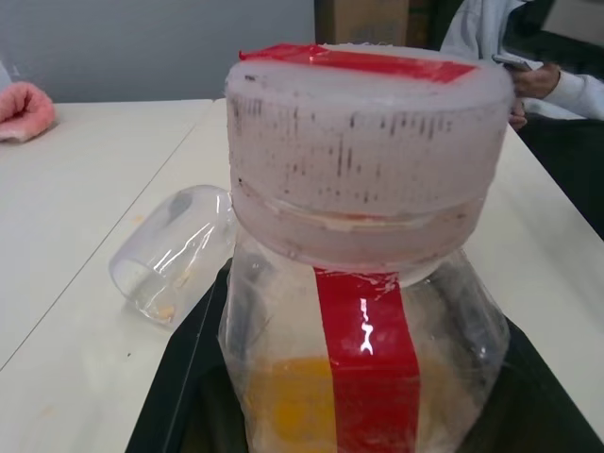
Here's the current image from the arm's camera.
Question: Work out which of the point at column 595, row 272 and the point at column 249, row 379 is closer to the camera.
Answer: point at column 249, row 379

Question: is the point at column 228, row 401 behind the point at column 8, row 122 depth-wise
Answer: No

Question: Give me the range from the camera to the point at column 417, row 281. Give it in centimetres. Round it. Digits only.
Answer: 6

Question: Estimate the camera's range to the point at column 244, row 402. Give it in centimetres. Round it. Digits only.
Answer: 6

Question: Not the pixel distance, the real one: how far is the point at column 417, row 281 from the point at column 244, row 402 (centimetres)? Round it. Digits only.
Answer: 4

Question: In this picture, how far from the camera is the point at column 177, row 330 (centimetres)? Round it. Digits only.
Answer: 7

